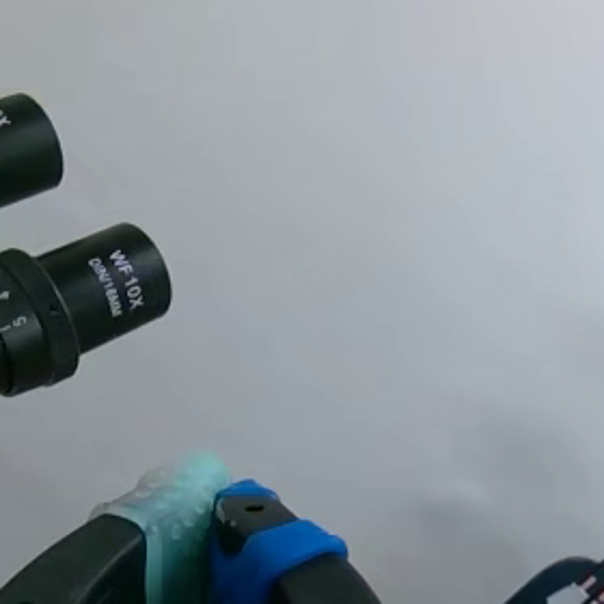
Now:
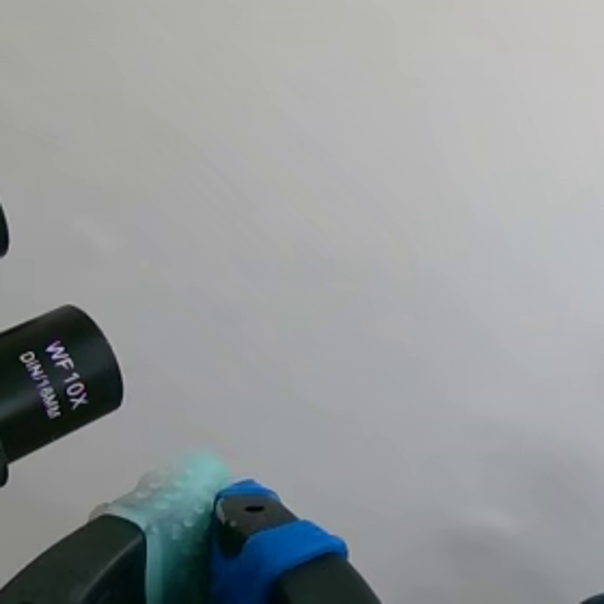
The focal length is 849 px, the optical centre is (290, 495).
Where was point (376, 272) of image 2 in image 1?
[348, 247]
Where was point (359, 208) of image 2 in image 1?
[331, 184]
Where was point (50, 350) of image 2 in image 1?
[113, 257]
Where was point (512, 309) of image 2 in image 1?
[478, 283]
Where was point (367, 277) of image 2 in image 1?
[340, 252]
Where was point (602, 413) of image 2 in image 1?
[565, 383]
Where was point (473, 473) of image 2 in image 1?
[442, 443]
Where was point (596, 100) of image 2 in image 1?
[557, 81]
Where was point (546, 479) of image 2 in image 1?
[512, 449]
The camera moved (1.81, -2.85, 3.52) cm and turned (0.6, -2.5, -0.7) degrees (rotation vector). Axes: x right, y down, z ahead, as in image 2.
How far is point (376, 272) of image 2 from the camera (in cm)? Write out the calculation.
Same point in image 1: (348, 247)
Lens distortion: small
With the camera's turn undone = (348, 247) rotated by (-0.6, 2.5, 0.7) degrees = (388, 257)
Parallax in y = 257 - 272 = -15 px
Pixels from centre = 257 - 495 = -238 px
Depth = (focal length * move down - pixels from centre * move ahead) / parallax = (849 * (-2.85) - (-238) * 3.52) / (-15) = (-2419.65 - (-837.76)) / (-15) = -1581.89 / (-15) = 105.5 cm
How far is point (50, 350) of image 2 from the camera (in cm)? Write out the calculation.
Same point in image 1: (113, 257)
Lens distortion: small
With the camera's turn undone = (113, 257) rotated by (-0.6, 2.5, 0.7) degrees = (155, 267)
Parallax in x = 155 - 50 = 105 px
Pixels from centre = 155 - 290 = -135 px
Depth = (focal length * move right - pixels from centre * move ahead) / parallax = (849 * 1.81 - (-135) * 3.52) / 105 = (1536.69 - (-475.2)) / 105 = 2011.89 / 105 = 19.2 cm
